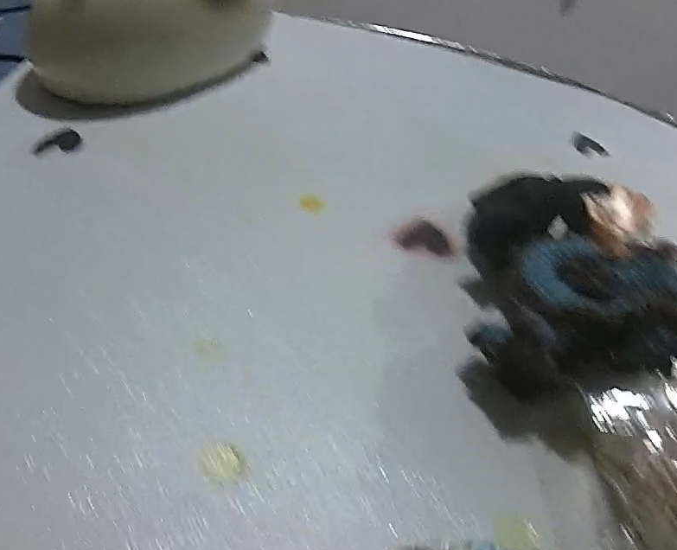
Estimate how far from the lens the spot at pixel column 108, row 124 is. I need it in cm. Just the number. 37.8
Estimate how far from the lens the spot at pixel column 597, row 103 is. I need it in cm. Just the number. 52.0
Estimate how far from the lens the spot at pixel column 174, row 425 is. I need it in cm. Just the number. 23.1
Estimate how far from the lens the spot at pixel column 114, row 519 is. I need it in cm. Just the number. 19.9
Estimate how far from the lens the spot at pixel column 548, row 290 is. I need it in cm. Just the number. 24.7
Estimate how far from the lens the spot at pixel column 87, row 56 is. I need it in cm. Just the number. 36.2
